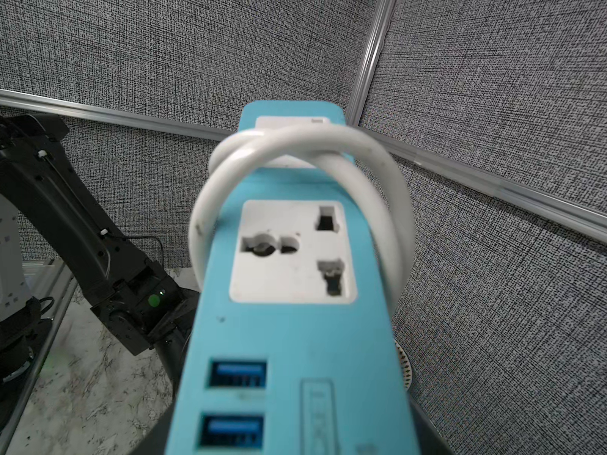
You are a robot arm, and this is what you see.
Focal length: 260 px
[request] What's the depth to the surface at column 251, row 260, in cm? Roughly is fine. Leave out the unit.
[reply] 7
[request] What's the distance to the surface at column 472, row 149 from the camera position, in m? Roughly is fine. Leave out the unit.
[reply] 0.55
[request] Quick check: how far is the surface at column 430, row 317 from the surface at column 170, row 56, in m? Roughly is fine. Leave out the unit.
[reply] 0.85
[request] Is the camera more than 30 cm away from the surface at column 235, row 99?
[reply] Yes.
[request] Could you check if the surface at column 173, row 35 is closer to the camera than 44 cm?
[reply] No.
